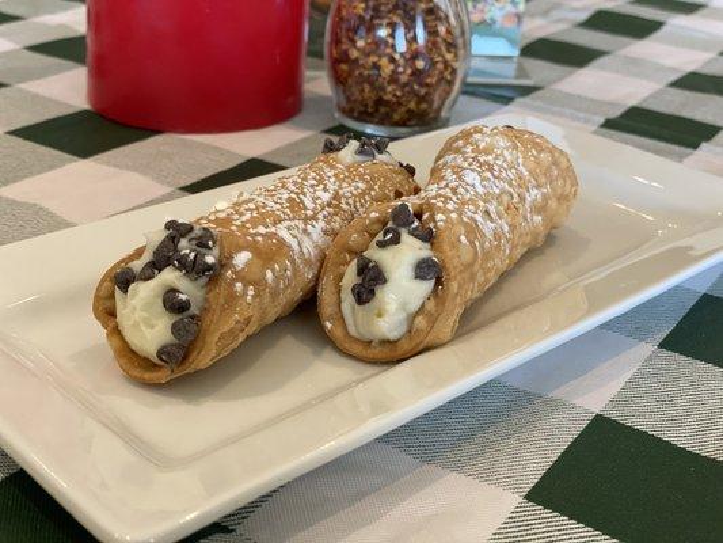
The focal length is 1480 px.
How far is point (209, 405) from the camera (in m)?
0.44
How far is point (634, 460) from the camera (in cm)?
43.5
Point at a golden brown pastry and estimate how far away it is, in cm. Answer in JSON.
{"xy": [239, 262], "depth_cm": 45.1}
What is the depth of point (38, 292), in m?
0.48
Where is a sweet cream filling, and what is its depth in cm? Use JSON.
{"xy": [164, 295], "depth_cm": 43.8}
